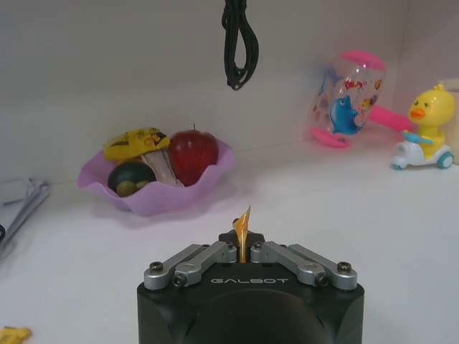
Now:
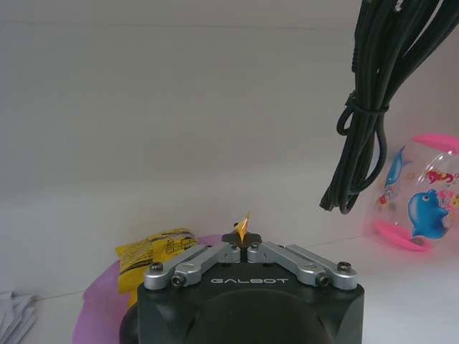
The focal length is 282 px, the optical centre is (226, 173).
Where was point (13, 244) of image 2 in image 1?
[23, 142]
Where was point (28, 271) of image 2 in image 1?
[37, 163]
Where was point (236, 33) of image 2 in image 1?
out of view
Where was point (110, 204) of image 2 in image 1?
[93, 111]
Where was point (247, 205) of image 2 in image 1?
[203, 112]
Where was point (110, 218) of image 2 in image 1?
[94, 122]
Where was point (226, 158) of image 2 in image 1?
[183, 72]
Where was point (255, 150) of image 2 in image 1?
[206, 65]
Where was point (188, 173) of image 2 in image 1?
[153, 85]
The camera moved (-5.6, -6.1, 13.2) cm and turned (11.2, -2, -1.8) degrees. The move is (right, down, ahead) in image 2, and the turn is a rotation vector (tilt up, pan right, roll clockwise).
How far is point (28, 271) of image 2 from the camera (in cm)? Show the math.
In image 1: (37, 163)
Lens distortion: small
Corrected for the turn = (37, 163) rotated by (-11.2, 2, 1.8) degrees = (49, 212)
Disparity in y = 212 - 271 = -59 px
Pixels from centre = 212 - 173 = 39 px
Depth = (focal length * move down - pixels from centre * move ahead) / disparity = (282 * (-6.1) - 39 * 13.2) / (-59) = (-1720.2 - 514.8) / (-59) = -2235 / (-59) = 37.9 cm
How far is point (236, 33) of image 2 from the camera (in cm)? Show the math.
In image 1: out of view, so can't triangulate
Depth by eye ≈ 36.0 cm
